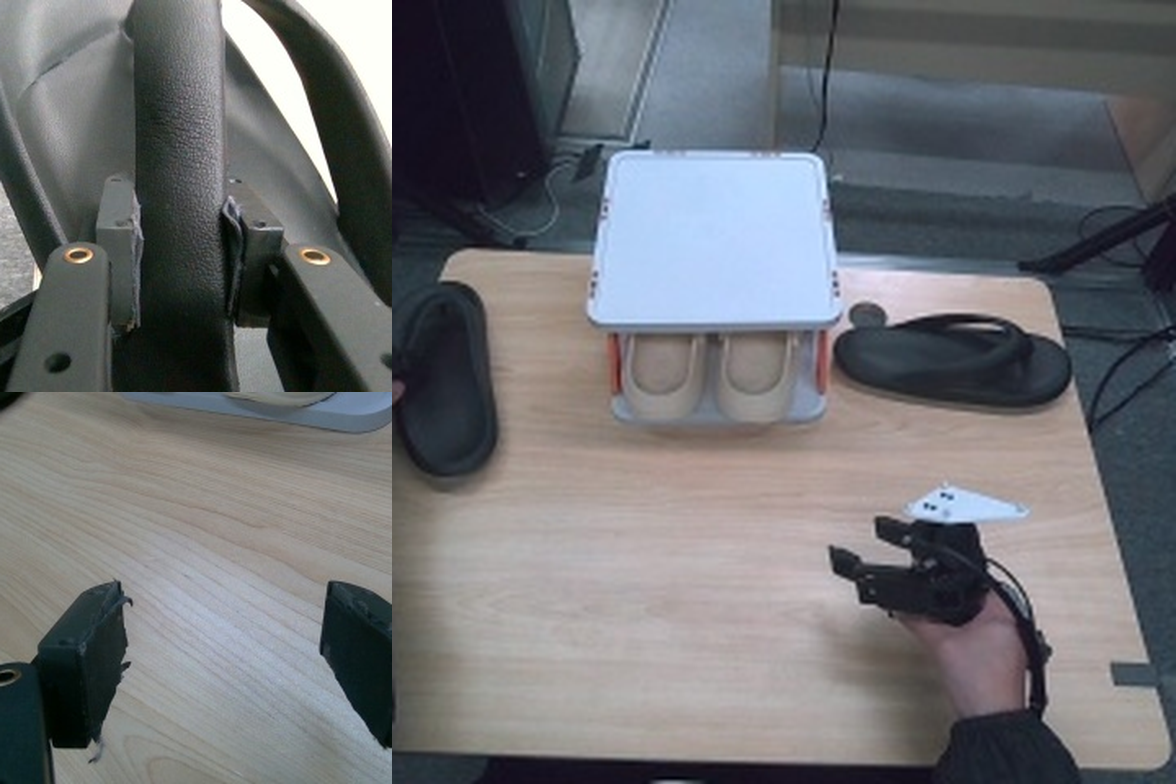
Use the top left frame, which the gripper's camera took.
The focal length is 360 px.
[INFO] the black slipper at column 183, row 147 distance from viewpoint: 88 mm
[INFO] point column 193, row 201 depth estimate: 86 mm
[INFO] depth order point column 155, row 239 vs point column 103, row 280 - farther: Point column 155, row 239
